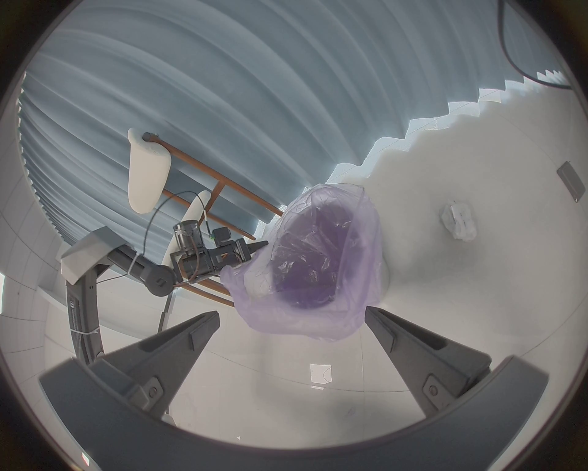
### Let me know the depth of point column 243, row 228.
97.5 cm.

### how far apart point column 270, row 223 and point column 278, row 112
59.6 cm.

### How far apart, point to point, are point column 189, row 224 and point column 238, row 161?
42.3 cm.

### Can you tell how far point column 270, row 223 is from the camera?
95.1 cm.

